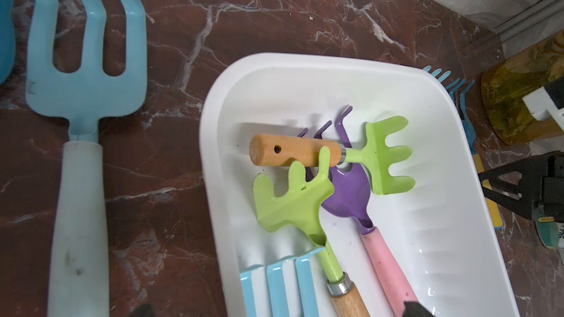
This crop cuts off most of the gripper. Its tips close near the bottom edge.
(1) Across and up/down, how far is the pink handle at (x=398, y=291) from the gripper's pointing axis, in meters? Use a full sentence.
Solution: Aligning the claw with the pink handle at (x=398, y=291) in the gripper frame takes 0.110 m right and 0.103 m down.
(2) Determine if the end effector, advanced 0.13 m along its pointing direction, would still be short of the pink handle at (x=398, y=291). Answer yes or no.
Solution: No.
